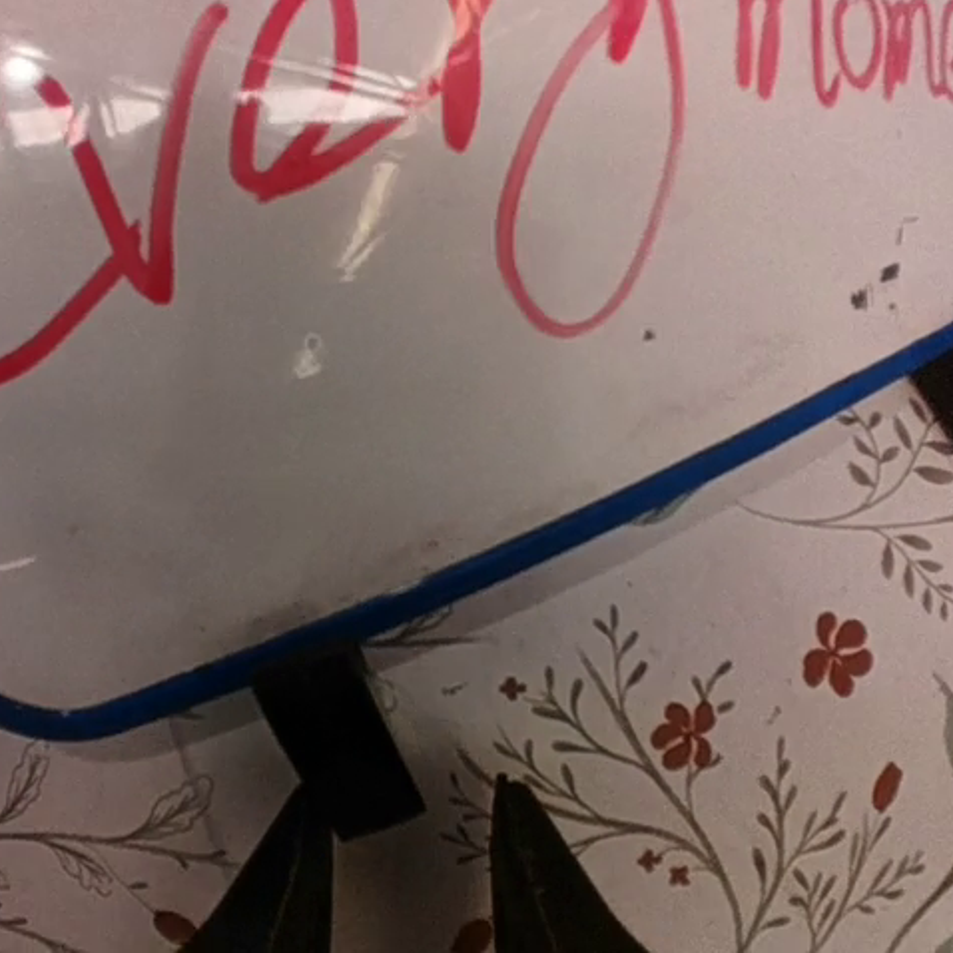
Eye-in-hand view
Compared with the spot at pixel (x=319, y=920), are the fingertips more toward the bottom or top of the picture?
top
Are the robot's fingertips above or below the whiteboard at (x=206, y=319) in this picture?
below
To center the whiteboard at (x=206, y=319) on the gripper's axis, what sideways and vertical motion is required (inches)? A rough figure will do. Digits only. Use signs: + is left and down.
1, -3
